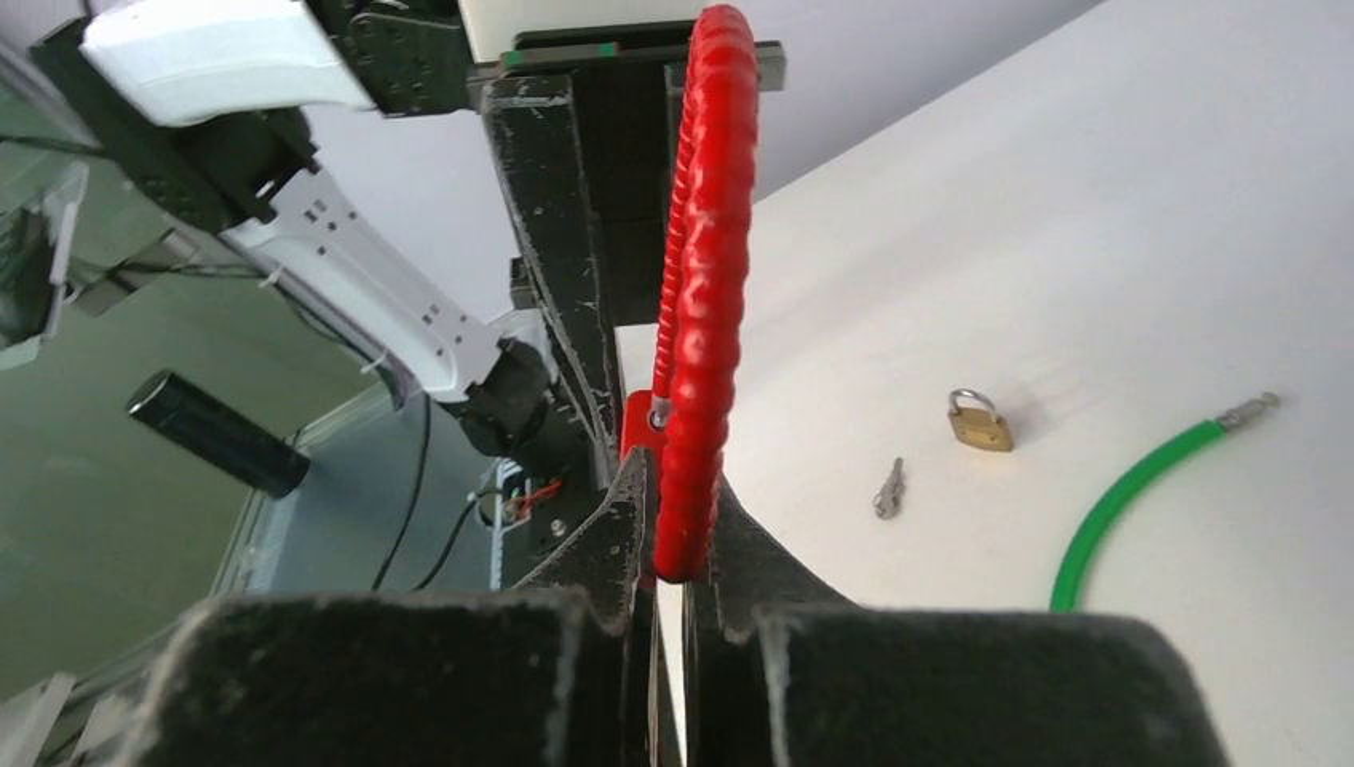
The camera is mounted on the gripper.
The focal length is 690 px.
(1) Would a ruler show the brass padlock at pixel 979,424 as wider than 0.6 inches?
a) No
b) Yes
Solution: b) Yes
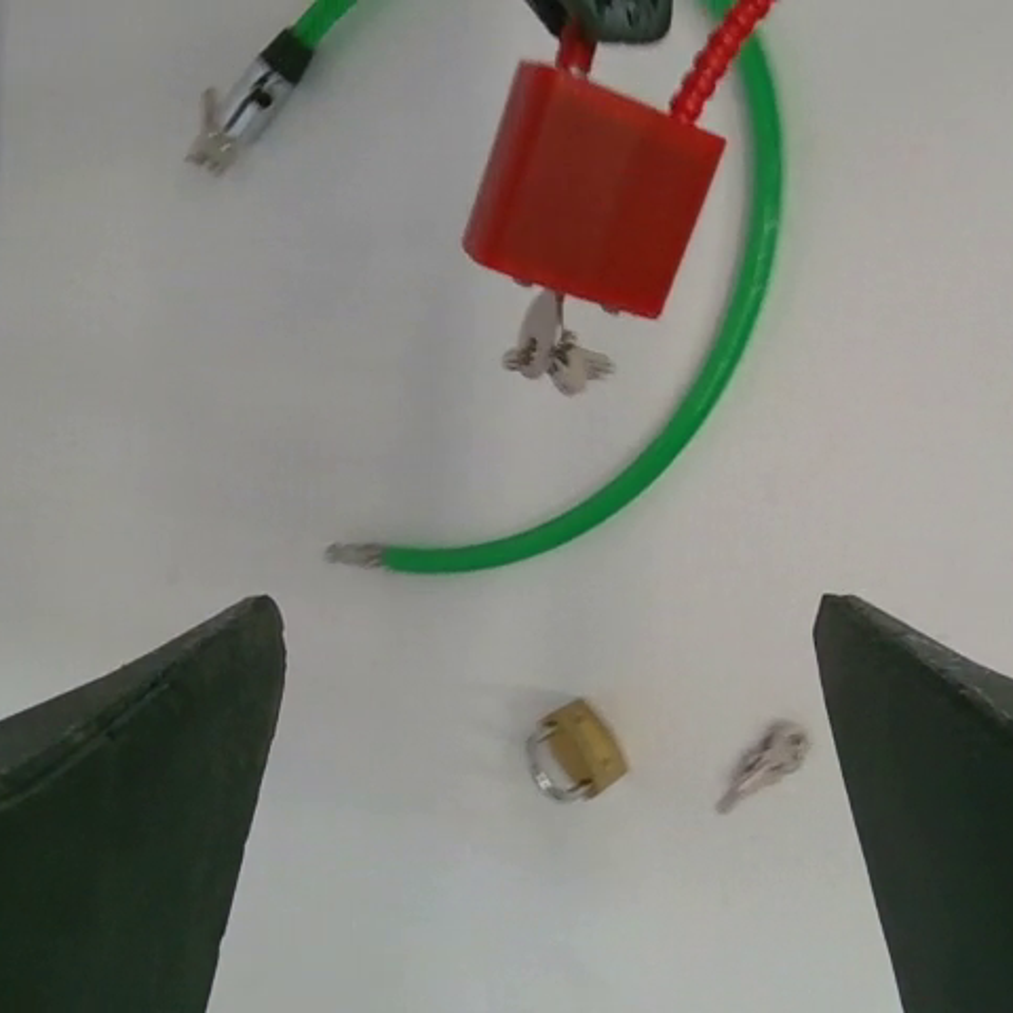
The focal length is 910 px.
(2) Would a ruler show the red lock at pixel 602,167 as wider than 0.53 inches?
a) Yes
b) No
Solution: a) Yes
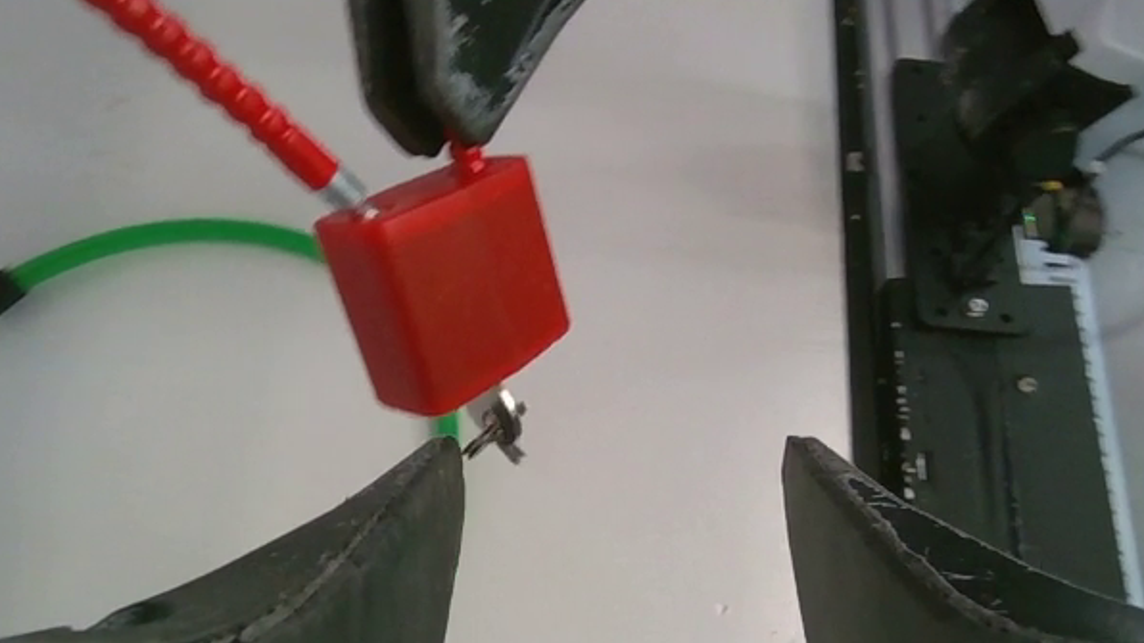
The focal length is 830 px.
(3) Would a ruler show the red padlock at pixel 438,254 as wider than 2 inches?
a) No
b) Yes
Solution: a) No
